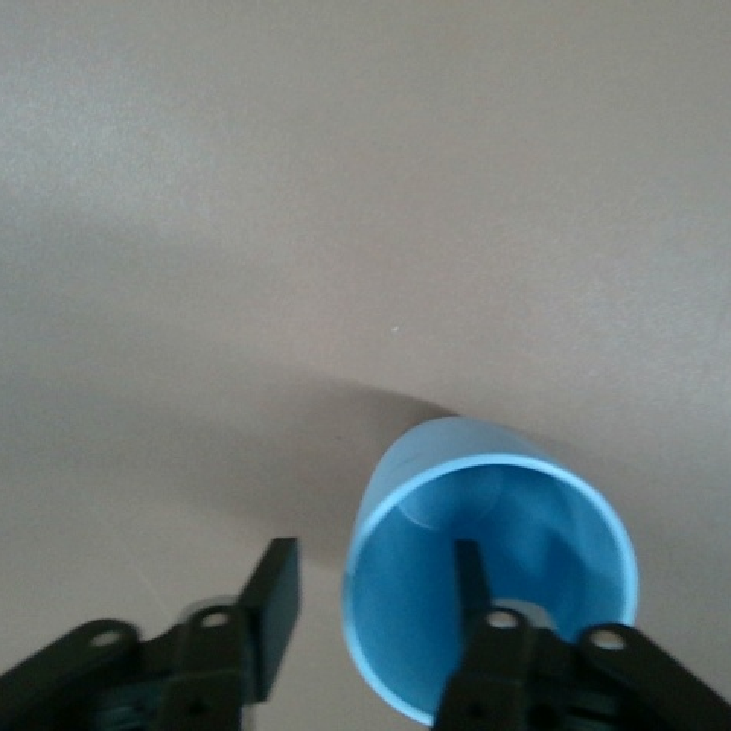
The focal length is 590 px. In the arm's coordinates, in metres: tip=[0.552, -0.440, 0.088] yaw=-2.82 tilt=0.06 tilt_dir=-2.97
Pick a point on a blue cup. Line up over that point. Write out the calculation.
Blue cup: at (396, 571)
Spot straight below the gripper: (372, 595)
Gap right in the image ≈ 0.007 m
Gap up in the image ≈ -0.010 m (as if seen from straight overhead; perspective puts the point's pixel above the landing spot)
Image right, in the arm's axes = (cos(yaw), sin(yaw)) = (cos(-2.82), sin(-2.82)) = (-0.949, -0.316)
Image up, in the arm's axes = (-sin(yaw), cos(yaw)) = (0.316, -0.949)
Move = gap right × image right + gap up × image up = 0.007 × (-0.949, -0.316) + (-0.010) × (0.316, -0.949) = (-0.010, 0.007) m
New position = tip + move = (0.552, -0.440) + (-0.010, 0.007) = (0.542, -0.433) m
Length of the move = √((-0.010)² + 0.007²) = 0.012 m
Already lined up (within 0.02 m)? 0.012 < 0.02, so yes
